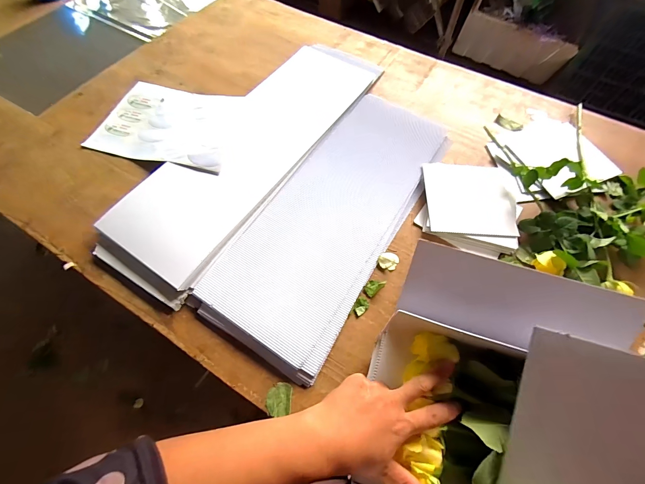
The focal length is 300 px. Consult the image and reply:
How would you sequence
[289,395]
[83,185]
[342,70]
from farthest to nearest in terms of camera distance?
[342,70] > [83,185] > [289,395]

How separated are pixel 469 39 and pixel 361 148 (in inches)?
68.65

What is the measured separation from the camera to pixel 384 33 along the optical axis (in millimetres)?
1927

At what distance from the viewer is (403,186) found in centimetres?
60.0

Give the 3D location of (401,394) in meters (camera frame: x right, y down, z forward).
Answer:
(0.074, 0.142, 0.281)

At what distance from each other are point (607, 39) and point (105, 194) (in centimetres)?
221.0

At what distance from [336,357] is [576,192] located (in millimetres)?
566

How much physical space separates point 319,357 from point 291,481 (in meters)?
0.22

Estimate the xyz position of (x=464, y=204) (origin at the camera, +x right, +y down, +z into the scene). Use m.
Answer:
(0.271, -0.072, 0.575)

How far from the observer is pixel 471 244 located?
546 millimetres

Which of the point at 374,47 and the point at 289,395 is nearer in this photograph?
the point at 289,395

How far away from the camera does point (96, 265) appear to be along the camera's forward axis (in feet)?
1.65

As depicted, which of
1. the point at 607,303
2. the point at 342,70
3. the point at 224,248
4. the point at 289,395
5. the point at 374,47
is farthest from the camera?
the point at 374,47

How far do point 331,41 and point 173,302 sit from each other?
78.0 cm

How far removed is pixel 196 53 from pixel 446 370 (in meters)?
0.90

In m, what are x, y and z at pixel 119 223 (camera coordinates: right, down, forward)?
(-0.377, -0.035, 0.556)

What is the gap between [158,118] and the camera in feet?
2.18

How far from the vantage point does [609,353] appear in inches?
9.96

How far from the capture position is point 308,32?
841 mm

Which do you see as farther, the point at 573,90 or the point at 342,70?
the point at 573,90

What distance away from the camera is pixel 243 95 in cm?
69.6

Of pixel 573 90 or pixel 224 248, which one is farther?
pixel 573 90

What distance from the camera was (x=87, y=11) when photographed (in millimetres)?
878
